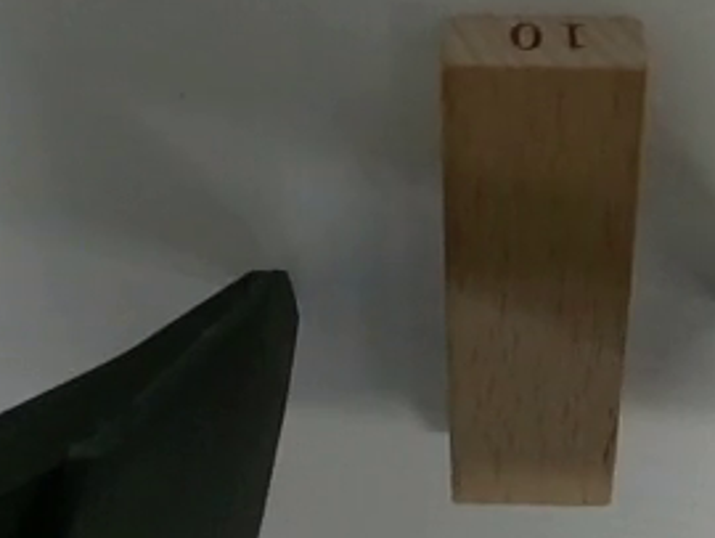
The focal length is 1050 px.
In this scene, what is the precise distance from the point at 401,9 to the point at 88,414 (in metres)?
0.059

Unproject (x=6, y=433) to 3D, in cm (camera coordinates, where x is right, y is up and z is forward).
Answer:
(-2.9, -1.3, 9.5)

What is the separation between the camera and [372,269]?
15.1 centimetres

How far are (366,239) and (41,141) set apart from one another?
45mm

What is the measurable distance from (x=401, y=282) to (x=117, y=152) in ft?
0.139

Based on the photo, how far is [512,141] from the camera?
0.120 metres

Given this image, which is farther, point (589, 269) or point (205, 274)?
point (205, 274)

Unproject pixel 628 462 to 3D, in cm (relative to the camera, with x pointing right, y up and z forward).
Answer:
(4.4, -3.1, 16.8)

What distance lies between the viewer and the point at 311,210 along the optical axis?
5.73 inches

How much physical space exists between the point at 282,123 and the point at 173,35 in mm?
17

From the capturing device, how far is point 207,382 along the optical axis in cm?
11.3

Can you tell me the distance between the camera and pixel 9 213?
153 mm

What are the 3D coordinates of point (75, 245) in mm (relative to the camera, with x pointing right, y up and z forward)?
(-39, 4, 155)

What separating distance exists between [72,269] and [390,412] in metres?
0.052

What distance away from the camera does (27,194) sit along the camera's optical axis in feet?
0.493

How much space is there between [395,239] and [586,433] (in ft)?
0.125

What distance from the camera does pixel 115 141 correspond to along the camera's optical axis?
0.143 m

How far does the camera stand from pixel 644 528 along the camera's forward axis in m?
0.177

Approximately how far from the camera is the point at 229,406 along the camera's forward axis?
0.121 m
